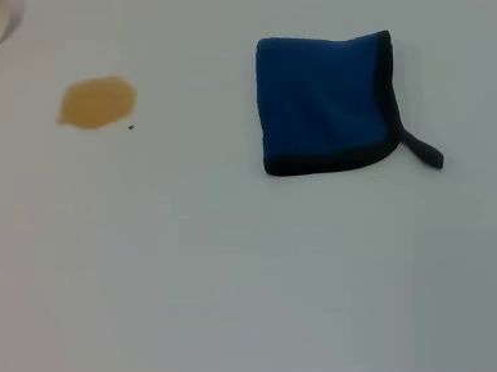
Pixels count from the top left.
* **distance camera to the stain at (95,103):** 61 cm
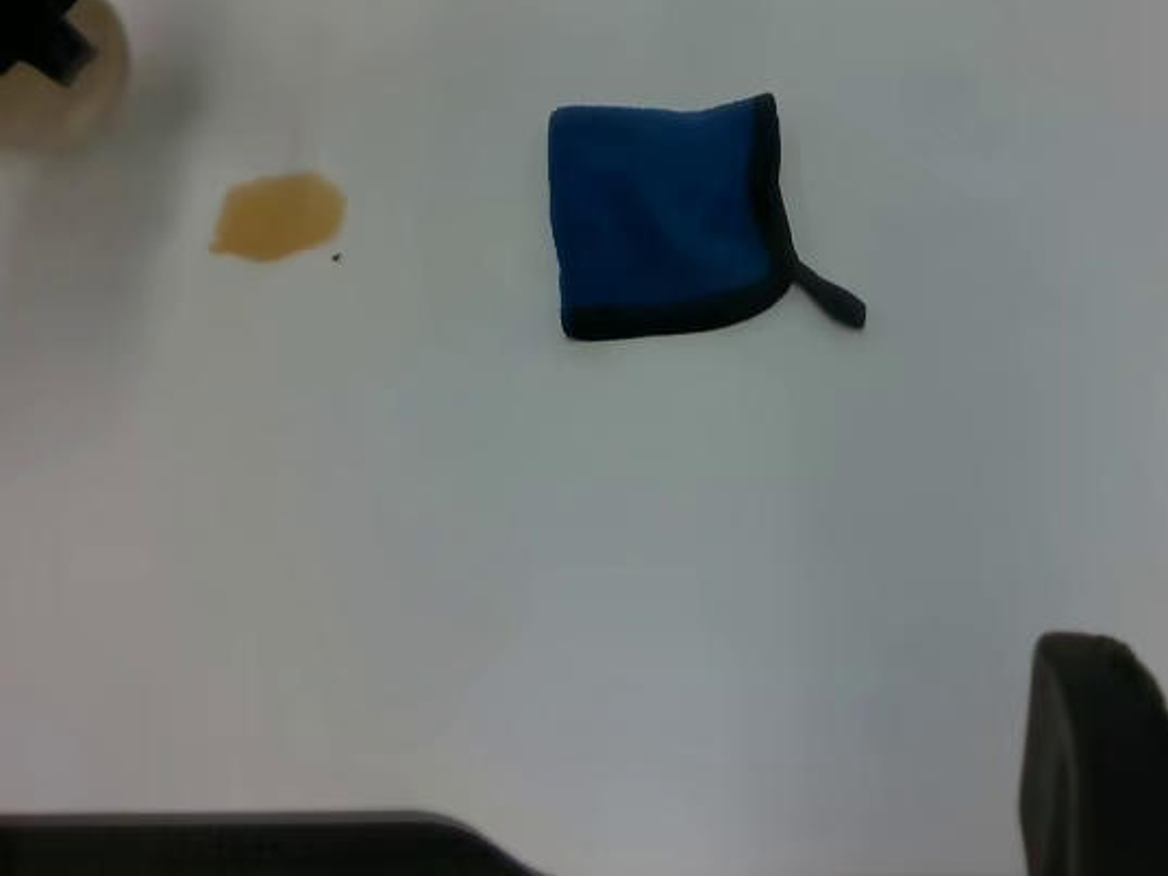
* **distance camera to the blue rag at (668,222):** 58 cm
